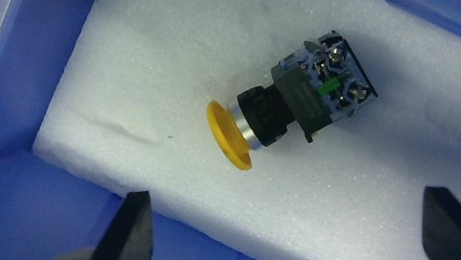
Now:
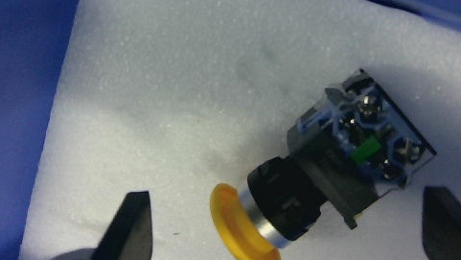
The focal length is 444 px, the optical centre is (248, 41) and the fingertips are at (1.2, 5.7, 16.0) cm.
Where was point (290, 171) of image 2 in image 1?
[272, 94]
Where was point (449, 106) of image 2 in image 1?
[391, 67]
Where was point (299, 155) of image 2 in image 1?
[280, 84]
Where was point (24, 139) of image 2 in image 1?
[57, 45]
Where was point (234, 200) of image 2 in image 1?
[225, 111]
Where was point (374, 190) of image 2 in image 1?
[330, 116]
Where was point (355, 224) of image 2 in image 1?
[311, 140]
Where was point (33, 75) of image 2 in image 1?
out of view
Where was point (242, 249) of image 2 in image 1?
[229, 144]
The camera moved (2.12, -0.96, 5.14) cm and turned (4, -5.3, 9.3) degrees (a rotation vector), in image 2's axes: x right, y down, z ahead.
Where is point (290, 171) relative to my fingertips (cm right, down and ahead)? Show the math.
In image 1: (272, 94)
Lens distortion: small
With the camera's turn undone = (272, 94) rotated by (-4, 5.3, -9.3) degrees = (325, 118)
Disparity in y = 118 - 171 = -53 px
Pixels from centre = 118 - 41 = 77 px
Depth = (focal length · move down - pixels from centre · move ahead) / disparity = (444 · (-0.96) - 77 · 5.14) / (-53) = (-426.24 - 395.78) / (-53) = -822.02 / (-53) = 15.5 cm
Right of the camera = (x - centre x) · depth / focal length = (290 - 248) · 15.5 / 444 = 1.5 cm
Down from the camera = (y - centre y) · depth / focal length = (171 - 41) · 15.5 / 444 = 4.5 cm
Offset = (right, down, depth) - fingertips = (1.5, 4.5, 15.5) - (1.2, 5.7, 16.0) = (0.3, -1.2, -0.5) cm
Between the fingers? maybe
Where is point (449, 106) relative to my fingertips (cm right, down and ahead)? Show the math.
In image 1: (391, 67)
Lens distortion: small
With the camera's turn undone = (391, 67) rotated by (-4, 5.3, -9.3) degrees = (444, 72)
Disparity in y = 72 - 106 = -34 px
Pixels from centre = 72 - 41 = 31 px
Depth = (focal length · move down - pixels from centre · move ahead) / disparity = (444 · (-0.96) - 31 · 5.14) / (-34) = (-426.24 - 159.34) / (-34) = -585.58 / (-34) = 17.2 cm
Right of the camera = (x - centre x) · depth / focal length = (449 - 248) · 17.2 / 444 = 7.8 cm
Down from the camera = (y - centre y) · depth / focal length = (106 - 41) · 17.2 / 444 = 2.5 cm
Offset = (right, down, depth) - fingertips = (7.8, 2.5, 17.2) - (1.2, 5.7, 16.0) = (6.6, -3.2, 1.2) cm
Between the fingers? no
